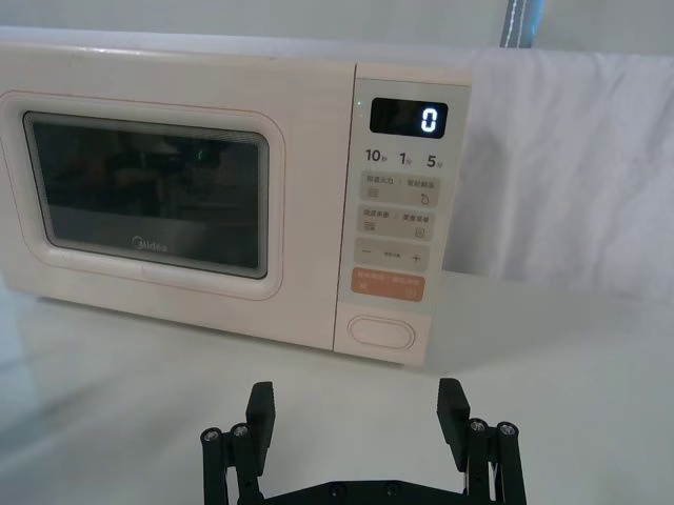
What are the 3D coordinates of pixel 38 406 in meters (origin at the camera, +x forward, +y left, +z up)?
(0.307, 0.223, -0.114)

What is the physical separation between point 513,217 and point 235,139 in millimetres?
462

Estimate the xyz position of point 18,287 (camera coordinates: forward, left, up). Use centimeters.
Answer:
(42.4, 32.8, -3.4)

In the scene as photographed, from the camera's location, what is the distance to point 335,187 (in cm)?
31.9

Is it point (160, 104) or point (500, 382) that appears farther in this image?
point (500, 382)

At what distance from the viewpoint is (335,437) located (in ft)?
0.995

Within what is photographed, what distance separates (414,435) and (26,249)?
15.75 inches

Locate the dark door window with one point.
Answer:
[149, 194]

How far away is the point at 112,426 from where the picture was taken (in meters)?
0.295

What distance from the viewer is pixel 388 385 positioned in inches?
14.14

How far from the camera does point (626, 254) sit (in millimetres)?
607

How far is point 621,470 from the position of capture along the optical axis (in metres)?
0.295

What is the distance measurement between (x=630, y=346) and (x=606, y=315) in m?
0.069

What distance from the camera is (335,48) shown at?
1.920 feet

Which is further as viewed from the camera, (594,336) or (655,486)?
(594,336)

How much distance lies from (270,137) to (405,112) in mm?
103

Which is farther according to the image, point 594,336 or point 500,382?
point 594,336

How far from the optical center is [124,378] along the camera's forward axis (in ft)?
1.116
